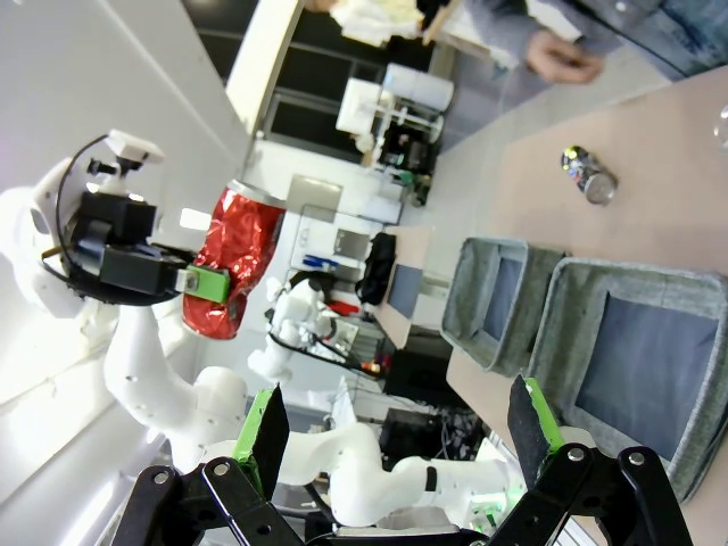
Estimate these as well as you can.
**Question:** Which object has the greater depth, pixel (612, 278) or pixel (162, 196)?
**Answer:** pixel (162, 196)

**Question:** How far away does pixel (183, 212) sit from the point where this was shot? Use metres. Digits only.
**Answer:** 3.86

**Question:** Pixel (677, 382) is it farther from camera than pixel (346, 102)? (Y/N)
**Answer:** N

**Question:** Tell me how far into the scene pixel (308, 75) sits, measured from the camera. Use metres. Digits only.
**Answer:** 4.85

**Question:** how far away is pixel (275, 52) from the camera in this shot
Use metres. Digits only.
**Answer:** 4.27

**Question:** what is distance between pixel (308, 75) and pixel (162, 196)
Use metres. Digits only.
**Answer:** 2.66

